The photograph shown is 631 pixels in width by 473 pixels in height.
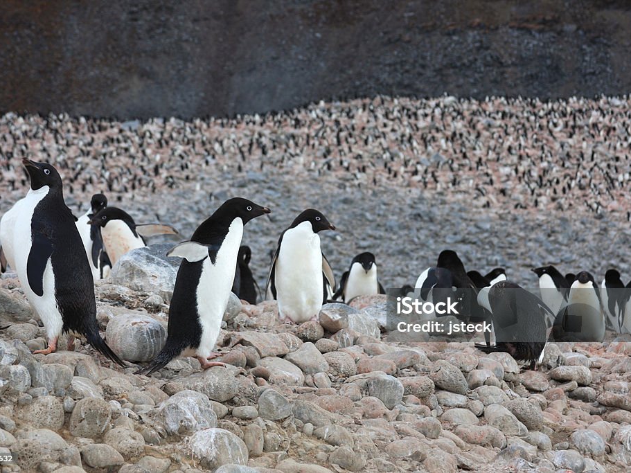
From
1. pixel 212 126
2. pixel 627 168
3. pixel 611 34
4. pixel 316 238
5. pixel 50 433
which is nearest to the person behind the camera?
pixel 50 433

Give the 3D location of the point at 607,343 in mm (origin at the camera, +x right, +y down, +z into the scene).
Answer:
(2782, 1018, 15739)

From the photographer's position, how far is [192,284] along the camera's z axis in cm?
848

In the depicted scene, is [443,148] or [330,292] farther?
[443,148]

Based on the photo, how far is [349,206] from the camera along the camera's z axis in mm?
32593

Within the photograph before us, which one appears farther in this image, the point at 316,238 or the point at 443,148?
the point at 443,148

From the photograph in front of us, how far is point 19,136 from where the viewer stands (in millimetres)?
41195

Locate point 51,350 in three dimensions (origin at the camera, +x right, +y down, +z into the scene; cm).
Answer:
(-129, 56, 807)

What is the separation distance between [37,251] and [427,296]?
716 centimetres

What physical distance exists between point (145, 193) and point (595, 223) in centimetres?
907

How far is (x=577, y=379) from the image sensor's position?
37.8 ft

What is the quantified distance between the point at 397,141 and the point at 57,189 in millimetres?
30569

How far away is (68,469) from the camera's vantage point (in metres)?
6.23

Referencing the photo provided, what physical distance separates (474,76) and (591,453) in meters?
48.4

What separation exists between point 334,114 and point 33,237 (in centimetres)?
3662

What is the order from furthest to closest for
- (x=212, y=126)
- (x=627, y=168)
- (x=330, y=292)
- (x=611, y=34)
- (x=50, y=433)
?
(x=611, y=34)
(x=212, y=126)
(x=627, y=168)
(x=330, y=292)
(x=50, y=433)

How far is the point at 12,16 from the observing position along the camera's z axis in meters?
59.1

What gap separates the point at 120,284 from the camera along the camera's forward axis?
12.0m

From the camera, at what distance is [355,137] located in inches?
1555

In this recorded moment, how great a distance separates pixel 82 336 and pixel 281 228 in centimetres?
2232

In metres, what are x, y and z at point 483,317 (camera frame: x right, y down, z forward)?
(1.38, 0.66, 13.50)

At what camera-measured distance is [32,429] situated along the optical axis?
22.1ft

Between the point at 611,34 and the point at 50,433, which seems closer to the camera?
the point at 50,433
